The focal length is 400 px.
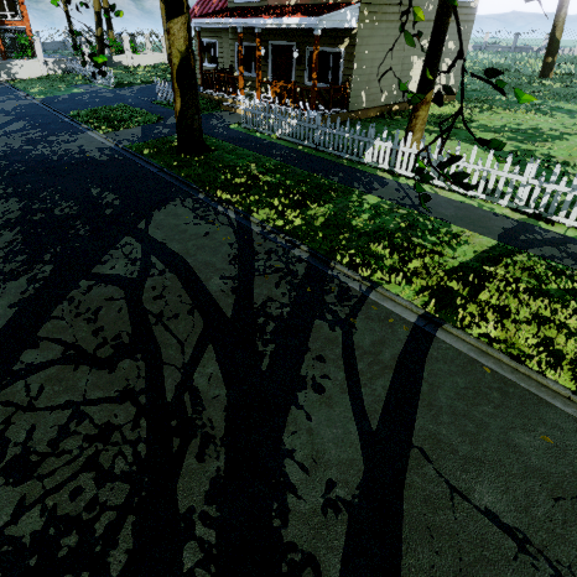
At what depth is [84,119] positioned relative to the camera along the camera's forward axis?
616 inches

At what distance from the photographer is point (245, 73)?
61.6 ft

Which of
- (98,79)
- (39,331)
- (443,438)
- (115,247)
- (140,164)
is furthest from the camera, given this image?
(98,79)

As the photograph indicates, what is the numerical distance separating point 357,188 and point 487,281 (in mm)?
4223

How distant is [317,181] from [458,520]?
801cm

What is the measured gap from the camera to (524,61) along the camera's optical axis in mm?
35156

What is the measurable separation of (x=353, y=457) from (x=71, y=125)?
16.7 metres

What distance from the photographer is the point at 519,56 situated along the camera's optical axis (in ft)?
121

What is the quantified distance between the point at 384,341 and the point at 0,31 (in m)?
47.1

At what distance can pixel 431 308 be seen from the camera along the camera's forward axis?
592 centimetres

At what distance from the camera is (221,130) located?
14218 mm

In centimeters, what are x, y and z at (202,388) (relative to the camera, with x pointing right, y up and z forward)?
(-99, -113, 454)

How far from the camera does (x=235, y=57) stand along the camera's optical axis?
1885cm

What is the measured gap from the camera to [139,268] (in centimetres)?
656

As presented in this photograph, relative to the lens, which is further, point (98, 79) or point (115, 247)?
point (98, 79)

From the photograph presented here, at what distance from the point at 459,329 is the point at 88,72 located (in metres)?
29.1

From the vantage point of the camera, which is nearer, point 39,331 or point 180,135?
point 39,331

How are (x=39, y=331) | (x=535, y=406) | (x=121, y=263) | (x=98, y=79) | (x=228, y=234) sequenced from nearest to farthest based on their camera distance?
(x=535, y=406) < (x=39, y=331) < (x=121, y=263) < (x=228, y=234) < (x=98, y=79)

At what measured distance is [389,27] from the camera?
14.6 m

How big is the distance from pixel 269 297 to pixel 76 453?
10.5 ft

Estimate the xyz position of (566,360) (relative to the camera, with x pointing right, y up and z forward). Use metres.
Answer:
(3.41, -0.87, 5.21)

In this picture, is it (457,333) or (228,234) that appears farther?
(228,234)

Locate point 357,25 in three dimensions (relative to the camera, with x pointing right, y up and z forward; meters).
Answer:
(2.39, 9.25, 13.58)
